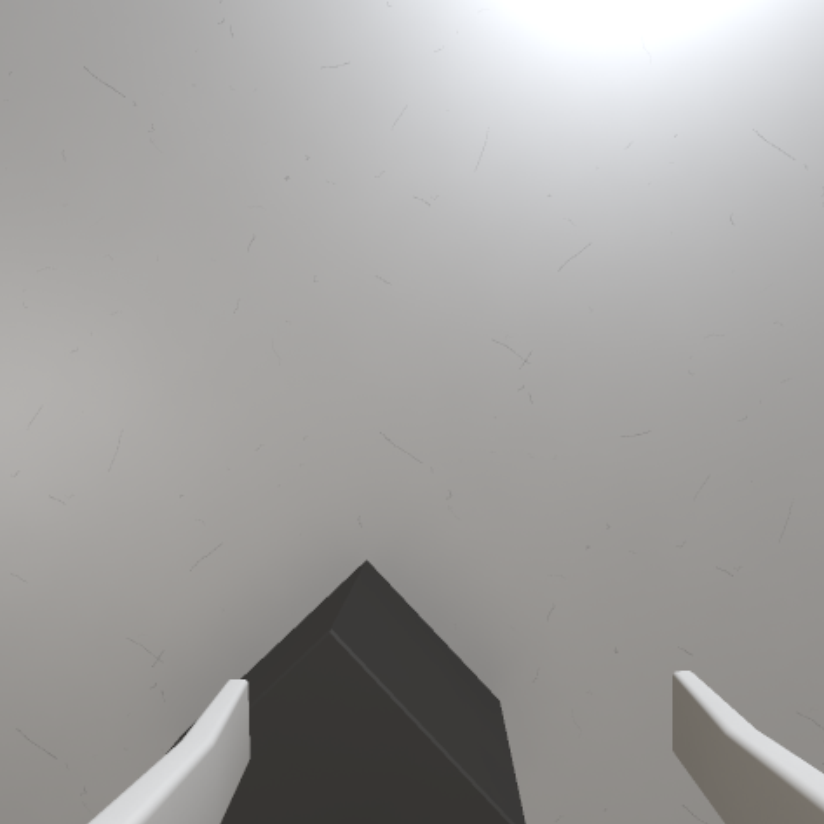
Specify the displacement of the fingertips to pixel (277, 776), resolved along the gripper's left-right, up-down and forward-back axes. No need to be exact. Approximately 2in to the left, 1in down and 1in forward.
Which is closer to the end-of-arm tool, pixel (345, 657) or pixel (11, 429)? Pixel (345, 657) — that one's closer.
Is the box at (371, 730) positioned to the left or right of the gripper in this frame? Left for the box.
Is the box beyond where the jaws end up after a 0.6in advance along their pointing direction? yes
